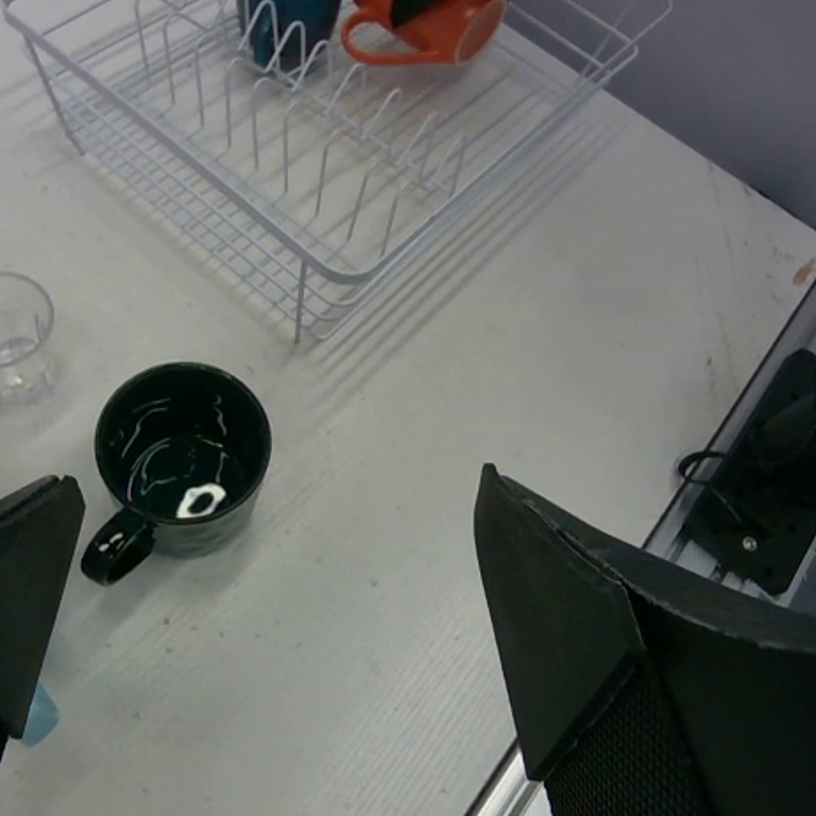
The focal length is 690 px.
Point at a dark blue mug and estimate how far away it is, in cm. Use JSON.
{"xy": [318, 15], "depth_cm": 54.7}
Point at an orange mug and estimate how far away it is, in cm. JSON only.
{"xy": [447, 30], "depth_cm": 52.7}
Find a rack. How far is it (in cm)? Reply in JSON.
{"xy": [309, 177], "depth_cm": 54.7}
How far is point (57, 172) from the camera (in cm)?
51.6
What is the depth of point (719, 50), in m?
0.61
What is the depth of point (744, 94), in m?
0.62
